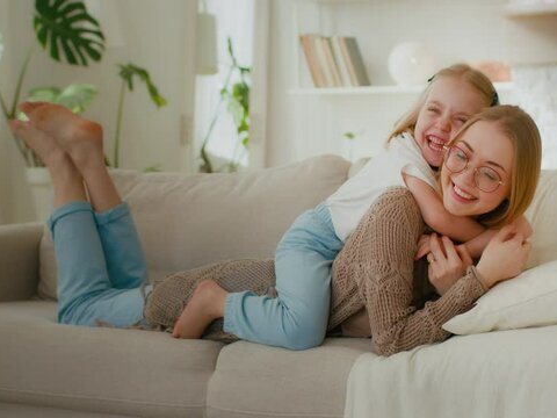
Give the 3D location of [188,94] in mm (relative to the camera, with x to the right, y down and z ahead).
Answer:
(-492, -625, 5083)

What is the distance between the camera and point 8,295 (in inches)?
100

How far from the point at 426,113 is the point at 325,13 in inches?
129

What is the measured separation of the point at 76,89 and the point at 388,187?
261cm

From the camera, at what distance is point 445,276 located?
1.79 m

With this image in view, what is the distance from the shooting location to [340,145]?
5163 mm

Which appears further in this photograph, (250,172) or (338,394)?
(250,172)

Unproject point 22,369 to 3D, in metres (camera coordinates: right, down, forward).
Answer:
(-0.55, 0.35, 2.00)

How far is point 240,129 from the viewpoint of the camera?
521 cm

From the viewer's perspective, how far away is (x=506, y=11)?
433cm

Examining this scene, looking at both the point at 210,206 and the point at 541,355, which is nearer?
the point at 541,355

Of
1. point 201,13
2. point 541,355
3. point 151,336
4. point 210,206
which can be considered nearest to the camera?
point 541,355

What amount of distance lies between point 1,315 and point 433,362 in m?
1.09

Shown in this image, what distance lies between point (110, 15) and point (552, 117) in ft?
7.01

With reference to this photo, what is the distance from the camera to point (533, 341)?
61.6 inches

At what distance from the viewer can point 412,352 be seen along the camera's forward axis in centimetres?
169

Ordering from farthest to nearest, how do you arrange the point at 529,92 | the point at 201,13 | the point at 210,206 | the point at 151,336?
the point at 201,13 > the point at 529,92 > the point at 210,206 > the point at 151,336

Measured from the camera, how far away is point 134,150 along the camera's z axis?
517cm

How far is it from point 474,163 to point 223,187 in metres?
0.99

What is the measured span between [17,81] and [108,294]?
272 centimetres

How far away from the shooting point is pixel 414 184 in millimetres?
1875

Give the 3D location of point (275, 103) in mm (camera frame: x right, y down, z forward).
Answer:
(-16, -596, 5263)
